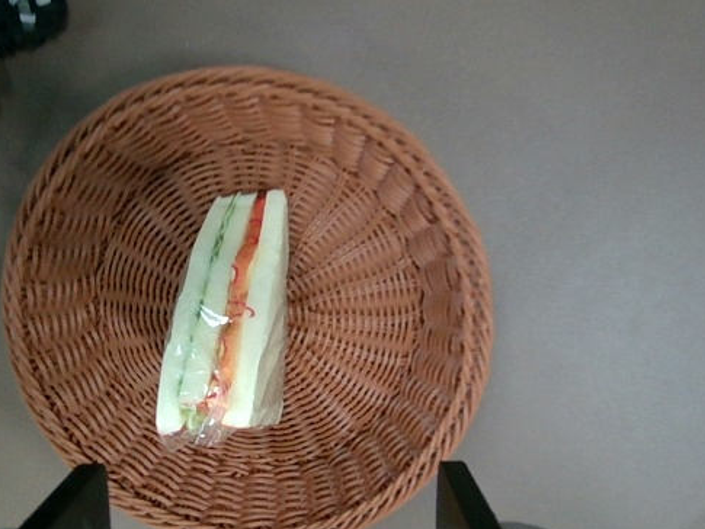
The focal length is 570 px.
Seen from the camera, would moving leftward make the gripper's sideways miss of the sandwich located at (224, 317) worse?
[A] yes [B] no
B
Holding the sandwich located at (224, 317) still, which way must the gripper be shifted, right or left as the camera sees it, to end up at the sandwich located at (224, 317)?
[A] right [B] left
B
